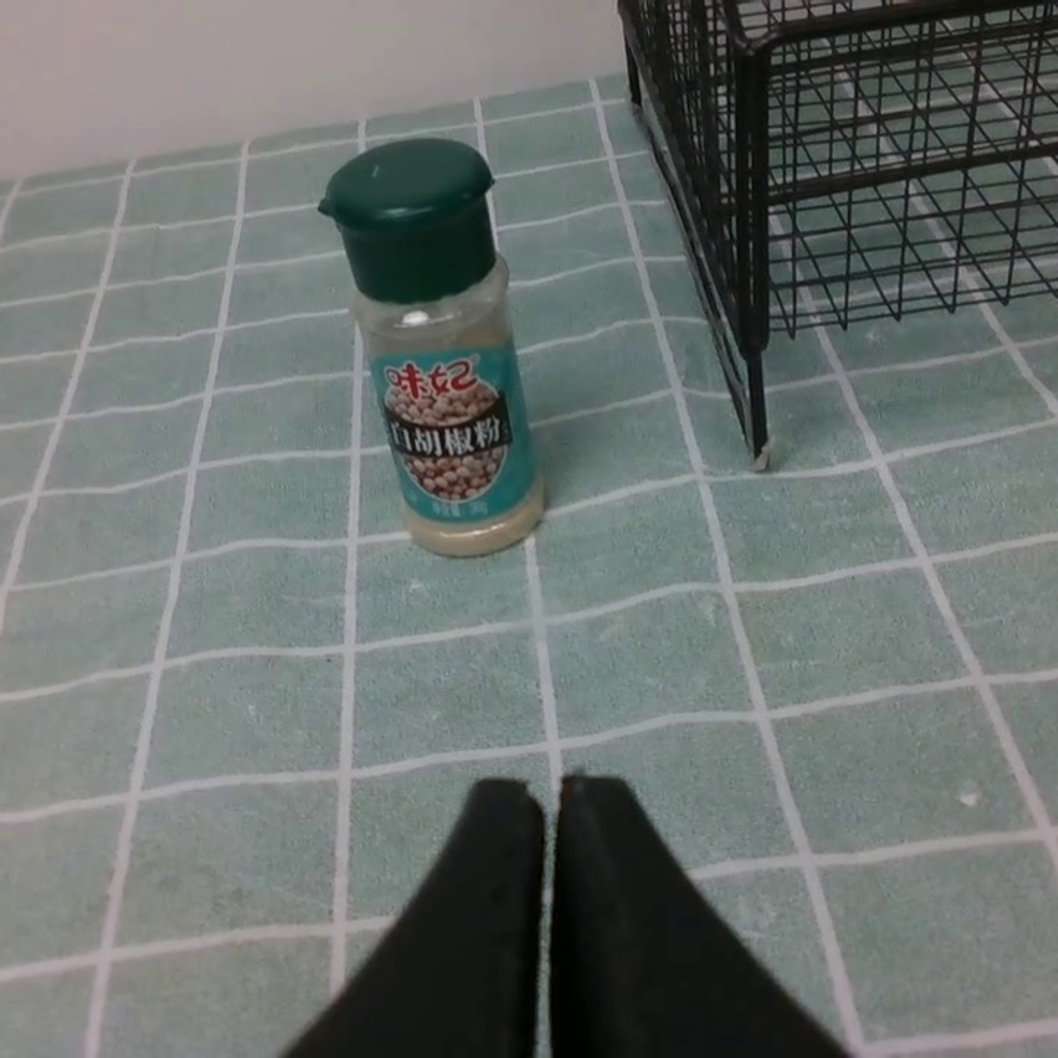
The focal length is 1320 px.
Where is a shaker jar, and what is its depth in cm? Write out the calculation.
Location: (444, 354)
Edge pixels: (392, 141), (502, 550)
Span in pixels = sqrt((502 - 392)^2 + (550 - 141)^2) = 424 px
Actual span ≈ 10.5 cm
Depth = focal length * actual span / span in pixels = 1320 * 10.5 / 424 = 32.7 cm
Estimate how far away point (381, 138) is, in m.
0.540
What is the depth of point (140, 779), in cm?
30.3
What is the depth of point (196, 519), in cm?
37.2
